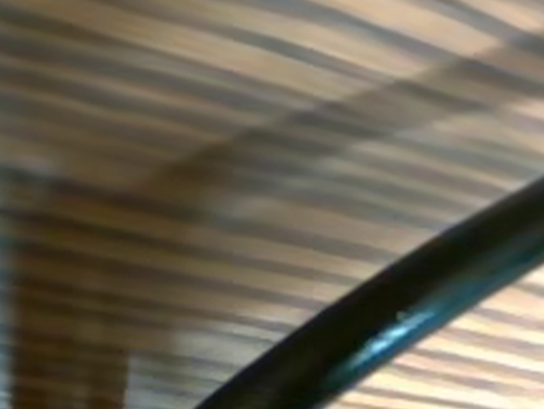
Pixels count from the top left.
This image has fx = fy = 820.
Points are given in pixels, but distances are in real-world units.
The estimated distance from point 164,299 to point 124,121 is 0.9 inches.
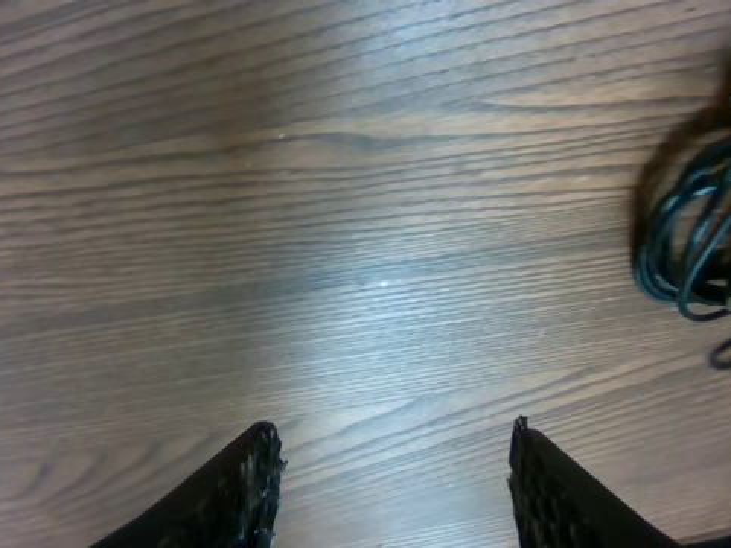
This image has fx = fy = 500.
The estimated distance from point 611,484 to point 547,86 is 11.1 inches.
